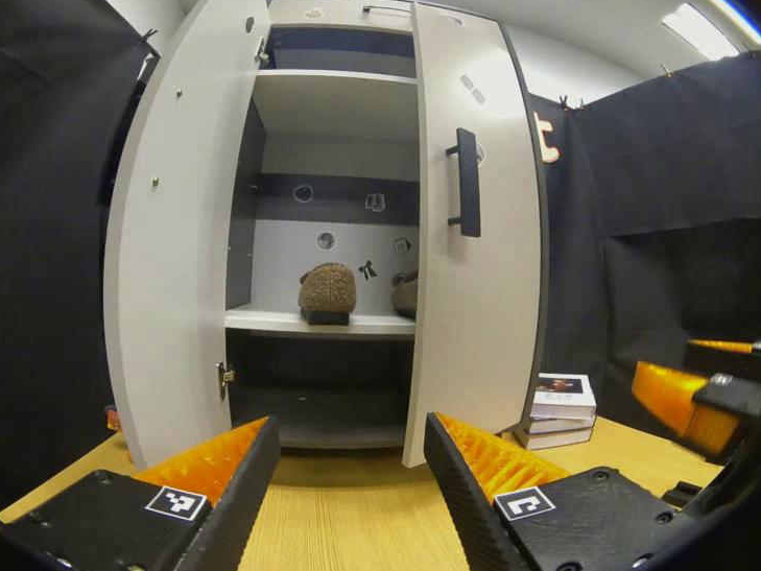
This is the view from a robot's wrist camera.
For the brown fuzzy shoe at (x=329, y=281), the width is 7.4 cm.
